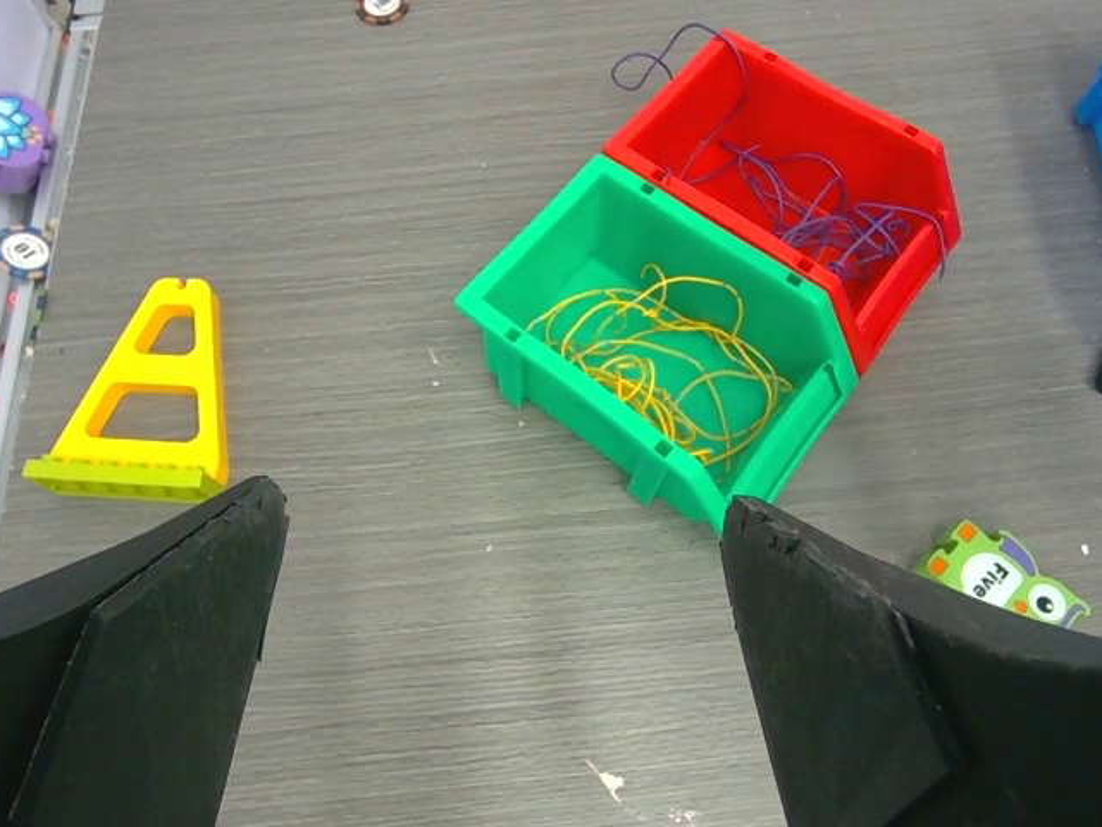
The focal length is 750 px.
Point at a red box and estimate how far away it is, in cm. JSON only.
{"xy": [798, 116], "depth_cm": 43.1}
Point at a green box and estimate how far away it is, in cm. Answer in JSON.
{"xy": [615, 224], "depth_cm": 41.9}
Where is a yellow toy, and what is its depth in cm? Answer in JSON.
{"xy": [93, 466], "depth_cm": 38.7}
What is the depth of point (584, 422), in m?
0.389
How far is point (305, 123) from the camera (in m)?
0.512
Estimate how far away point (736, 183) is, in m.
0.477
